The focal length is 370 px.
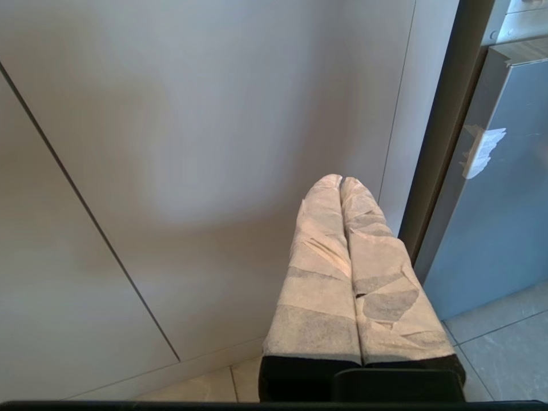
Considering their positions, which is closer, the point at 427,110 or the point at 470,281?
the point at 427,110

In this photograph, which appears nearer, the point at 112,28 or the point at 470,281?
the point at 112,28

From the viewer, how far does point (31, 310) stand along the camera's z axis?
0.602 meters

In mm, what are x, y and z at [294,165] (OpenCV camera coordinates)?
(31, -61, 577)

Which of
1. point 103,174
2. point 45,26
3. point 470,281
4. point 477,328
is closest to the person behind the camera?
point 45,26

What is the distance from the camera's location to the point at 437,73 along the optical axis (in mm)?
544

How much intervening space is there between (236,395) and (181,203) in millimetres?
618

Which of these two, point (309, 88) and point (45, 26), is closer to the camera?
point (45, 26)

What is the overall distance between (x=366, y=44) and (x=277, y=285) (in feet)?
1.644

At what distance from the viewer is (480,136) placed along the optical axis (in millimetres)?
542

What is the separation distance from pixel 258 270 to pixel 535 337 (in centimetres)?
85.6

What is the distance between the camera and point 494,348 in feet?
3.256

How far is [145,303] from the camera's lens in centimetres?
68.3

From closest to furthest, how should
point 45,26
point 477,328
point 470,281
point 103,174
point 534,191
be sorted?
1. point 45,26
2. point 103,174
3. point 534,191
4. point 470,281
5. point 477,328

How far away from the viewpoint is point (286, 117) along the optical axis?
511 millimetres

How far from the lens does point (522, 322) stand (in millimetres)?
1036

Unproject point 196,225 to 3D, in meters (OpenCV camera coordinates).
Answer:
(-0.119, 0.031, 0.594)

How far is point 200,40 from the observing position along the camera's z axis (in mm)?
412

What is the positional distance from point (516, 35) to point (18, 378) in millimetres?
998

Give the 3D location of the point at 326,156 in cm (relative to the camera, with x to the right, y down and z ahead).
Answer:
(8.2, -7.7, 58.6)

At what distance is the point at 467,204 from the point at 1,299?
0.750 metres

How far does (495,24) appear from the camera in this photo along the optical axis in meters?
0.491

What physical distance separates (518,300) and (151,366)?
1.041m
